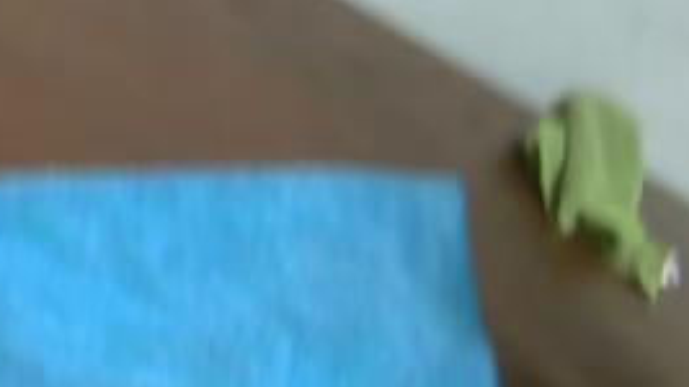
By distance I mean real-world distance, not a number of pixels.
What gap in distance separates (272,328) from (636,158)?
1.589ft

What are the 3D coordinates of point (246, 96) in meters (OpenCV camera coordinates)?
(-0.058, -0.056, 0.487)

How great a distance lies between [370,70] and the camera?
645 mm

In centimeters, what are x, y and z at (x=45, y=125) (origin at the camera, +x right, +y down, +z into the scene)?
(-12.9, -3.0, 34.7)

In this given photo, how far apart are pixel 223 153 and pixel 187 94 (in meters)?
0.041

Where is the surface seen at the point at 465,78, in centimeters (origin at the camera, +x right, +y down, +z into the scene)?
(10.6, -10.4, 79.1)

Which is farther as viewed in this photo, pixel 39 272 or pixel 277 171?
pixel 277 171

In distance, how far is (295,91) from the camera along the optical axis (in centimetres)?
53.5

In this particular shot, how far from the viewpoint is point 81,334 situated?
0.947 feet

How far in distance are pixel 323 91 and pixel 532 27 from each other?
313 mm

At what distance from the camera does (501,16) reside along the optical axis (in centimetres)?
78.4

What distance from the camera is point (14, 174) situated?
316mm

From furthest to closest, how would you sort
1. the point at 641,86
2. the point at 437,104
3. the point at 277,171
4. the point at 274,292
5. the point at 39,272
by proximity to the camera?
the point at 641,86 > the point at 437,104 > the point at 277,171 > the point at 274,292 > the point at 39,272

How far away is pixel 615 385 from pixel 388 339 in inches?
9.02

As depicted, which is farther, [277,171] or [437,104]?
[437,104]

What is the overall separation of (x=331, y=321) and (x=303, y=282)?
23mm

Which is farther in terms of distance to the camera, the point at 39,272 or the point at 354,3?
the point at 354,3

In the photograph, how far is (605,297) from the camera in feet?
2.222

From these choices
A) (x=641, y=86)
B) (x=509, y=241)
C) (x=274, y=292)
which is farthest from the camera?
(x=641, y=86)

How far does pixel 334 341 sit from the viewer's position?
0.390 meters

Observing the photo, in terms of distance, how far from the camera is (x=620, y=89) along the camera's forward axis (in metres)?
0.894

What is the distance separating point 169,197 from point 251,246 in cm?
4.7

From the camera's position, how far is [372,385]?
0.390 m
